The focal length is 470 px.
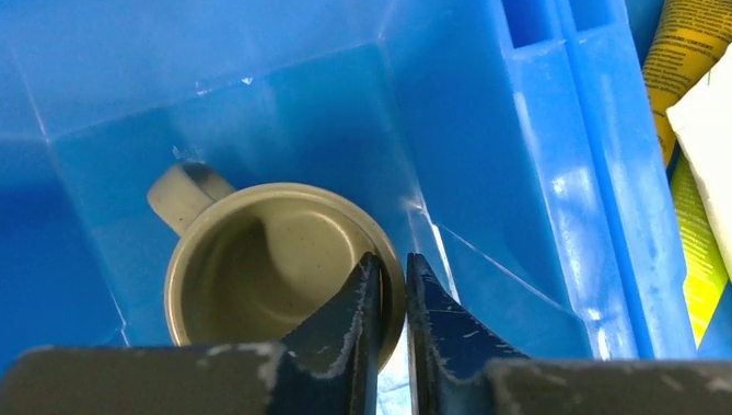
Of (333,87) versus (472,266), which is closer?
(472,266)

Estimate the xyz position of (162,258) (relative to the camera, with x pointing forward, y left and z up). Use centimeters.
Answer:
(18.4, 7.7, -1.9)

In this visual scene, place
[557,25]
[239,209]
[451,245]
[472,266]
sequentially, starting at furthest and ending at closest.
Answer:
[451,245] → [472,266] → [239,209] → [557,25]

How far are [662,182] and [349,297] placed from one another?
6.6 centimetres

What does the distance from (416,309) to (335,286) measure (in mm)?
53

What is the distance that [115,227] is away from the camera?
0.595 feet

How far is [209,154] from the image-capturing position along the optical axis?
180mm

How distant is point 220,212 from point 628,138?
3.80 inches

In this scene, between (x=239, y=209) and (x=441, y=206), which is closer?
(x=239, y=209)

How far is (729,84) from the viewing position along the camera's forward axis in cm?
14.5

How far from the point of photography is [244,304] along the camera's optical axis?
5.99 inches

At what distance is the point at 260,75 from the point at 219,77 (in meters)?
0.015

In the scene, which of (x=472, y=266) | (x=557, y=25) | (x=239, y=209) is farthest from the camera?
(x=472, y=266)

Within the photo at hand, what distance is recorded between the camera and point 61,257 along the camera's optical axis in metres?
0.165

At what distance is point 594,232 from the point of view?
77mm

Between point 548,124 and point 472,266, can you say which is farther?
point 472,266

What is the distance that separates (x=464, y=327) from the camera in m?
0.088

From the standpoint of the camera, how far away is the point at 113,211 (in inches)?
7.11

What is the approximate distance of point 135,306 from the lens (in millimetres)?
185

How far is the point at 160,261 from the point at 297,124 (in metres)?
0.074

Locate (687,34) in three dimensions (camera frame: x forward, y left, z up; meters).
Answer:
(0.161, -0.115, 0.062)

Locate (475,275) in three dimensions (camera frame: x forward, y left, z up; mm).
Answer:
(148, -35, -21)

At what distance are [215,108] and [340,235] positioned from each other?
71 millimetres
